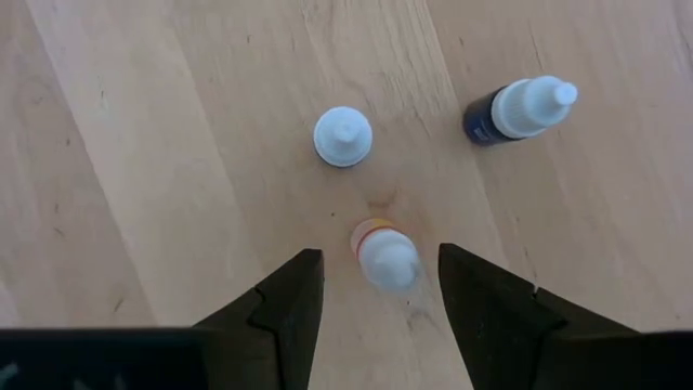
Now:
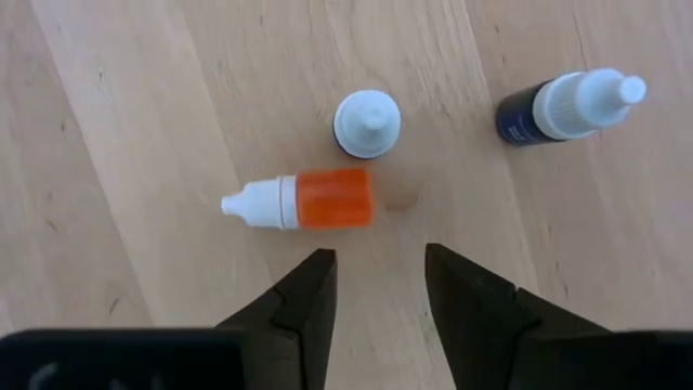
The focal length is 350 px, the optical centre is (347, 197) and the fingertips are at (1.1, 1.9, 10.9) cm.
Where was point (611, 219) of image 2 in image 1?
[571, 208]
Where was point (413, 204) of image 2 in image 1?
[393, 201]
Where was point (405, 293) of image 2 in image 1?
[389, 283]
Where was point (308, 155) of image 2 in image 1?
[294, 161]
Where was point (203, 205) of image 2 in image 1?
[199, 210]
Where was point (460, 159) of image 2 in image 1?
[434, 159]
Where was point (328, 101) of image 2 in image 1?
[311, 110]
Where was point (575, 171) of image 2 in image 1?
[537, 166]
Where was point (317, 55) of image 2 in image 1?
[300, 68]
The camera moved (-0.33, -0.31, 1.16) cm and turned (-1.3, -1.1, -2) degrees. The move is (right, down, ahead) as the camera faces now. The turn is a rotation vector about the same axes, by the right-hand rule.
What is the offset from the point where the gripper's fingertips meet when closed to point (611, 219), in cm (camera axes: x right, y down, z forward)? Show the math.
Match in image 1: (571, 208)
Lens distortion: small
Without the rotation = (571, 208) rotated by (1.3, 1.1, 2) degrees = (580, 208)
Shift in x = 580 − 611 = -31 px
Pixels from centre = 580 − 347 = 233 px
Depth = (focal length × move right − pixels from centre × move ahead) ÷ shift = (350 × (-0.33) − 233 × 1.16) ÷ (-31) = (-115.5 − 270.28) ÷ (-31) = -385.78 ÷ (-31) = 12.4 cm
Right of the camera = (x − centre x) × depth ÷ focal length = (611 − 347) × 12.4 ÷ 350 = 9.4 cm
Down from the camera = (y − centre y) × depth ÷ focal length = (219 − 197) × 12.4 ÷ 350 = 0.8 cm
From the fingertips = (right, down, depth) − fingertips = (9.4, 0.8, 12.4) − (1.1, 1.9, 10.9) = (8.3, -1.1, 1.5) cm
Between the fingers? no
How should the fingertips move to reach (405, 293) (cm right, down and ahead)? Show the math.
Match in image 1: (389, 283)
Lens distortion: small
Without the rotation = (389, 283) rotated by (1.3, 1.1, 2) degrees = (393, 276)
Shift in y = 276 − 293 = -17 px
Pixels from centre = 276 − 197 = 79 px
Depth = (focal length × move down − pixels from centre × move ahead) ÷ shift = (350 × (-0.31) − 79 × 1.16) ÷ (-17) = (-108.5 − 91.64) ÷ (-17) = -200.14 ÷ (-17) = 11.8 cm
Right of the camera = (x − centre x) × depth ÷ focal length = (405 − 347) × 11.8 ÷ 350 = 2.0 cm
Down from the camera = (y − centre y) × depth ÷ focal length = (293 − 197) × 11.8 ÷ 350 = 3.2 cm
From the fingertips = (right, down, depth) − fingertips = (2.0, 3.2, 11.8) − (1.1, 1.9, 10.9) = (0.9, 1.3, 0.9) cm
Between the fingers? maybe
